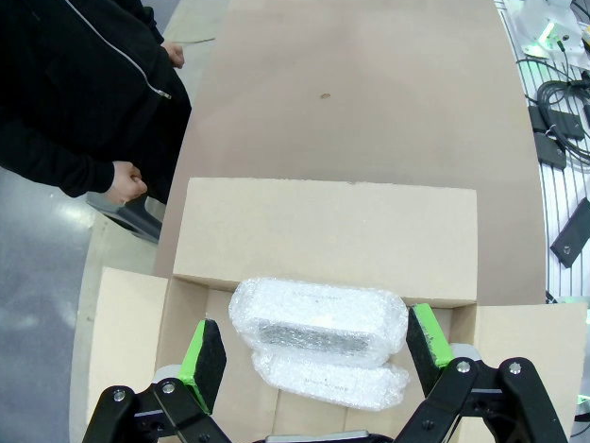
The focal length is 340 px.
Operator: Let me know whether the point at 6,286 is farther from the camera than 1 metre. Reply YES or NO.
Robot: YES
Operator: How much larger is the depth of the point at 26,221 than that of the point at 141,72 (meters)?
Robot: 1.23
Operator: which one is more distant the point at 23,274 or the point at 375,84
Robot: point at 23,274
Operator: How far back from the lens is the point at 59,248 (meters)?
Robot: 1.69
